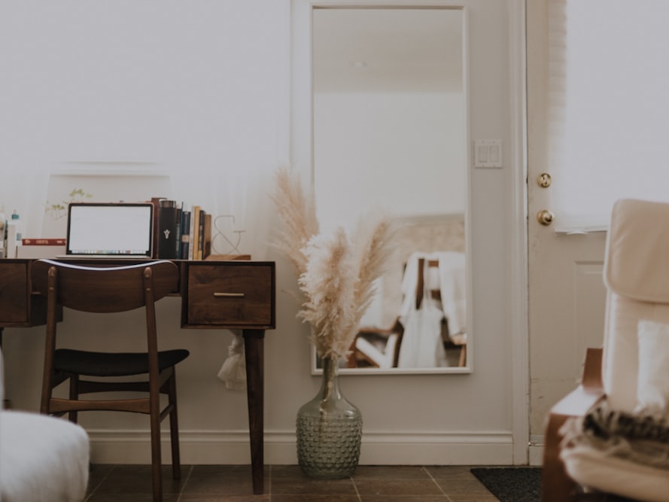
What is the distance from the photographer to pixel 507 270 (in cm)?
270

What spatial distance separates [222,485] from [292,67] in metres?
1.59

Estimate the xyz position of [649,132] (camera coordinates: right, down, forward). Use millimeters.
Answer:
(1231, -465, 2666)

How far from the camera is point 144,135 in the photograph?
2.66 metres

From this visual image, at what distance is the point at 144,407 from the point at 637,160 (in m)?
2.04

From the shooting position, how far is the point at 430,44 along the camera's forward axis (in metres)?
2.72

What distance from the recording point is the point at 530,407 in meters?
2.66

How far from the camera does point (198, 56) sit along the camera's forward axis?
8.68 feet

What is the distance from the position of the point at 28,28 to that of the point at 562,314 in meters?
2.36

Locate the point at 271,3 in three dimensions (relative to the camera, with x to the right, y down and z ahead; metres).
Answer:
(-0.25, -0.97, 2.65)

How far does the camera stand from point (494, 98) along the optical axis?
272 cm

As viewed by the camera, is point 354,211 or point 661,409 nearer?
point 661,409

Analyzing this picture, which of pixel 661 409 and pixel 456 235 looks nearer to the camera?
pixel 661 409

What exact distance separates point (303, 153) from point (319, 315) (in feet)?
2.25

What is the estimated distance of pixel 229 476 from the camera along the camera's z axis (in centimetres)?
247

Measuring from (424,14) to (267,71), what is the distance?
67 cm

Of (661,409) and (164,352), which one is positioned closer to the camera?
(661,409)

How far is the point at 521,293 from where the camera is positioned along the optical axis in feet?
8.74

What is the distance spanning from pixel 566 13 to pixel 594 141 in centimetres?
52

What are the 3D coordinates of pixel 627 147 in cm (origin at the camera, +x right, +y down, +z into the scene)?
(115, -41, 267)

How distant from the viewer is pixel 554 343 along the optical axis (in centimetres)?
267
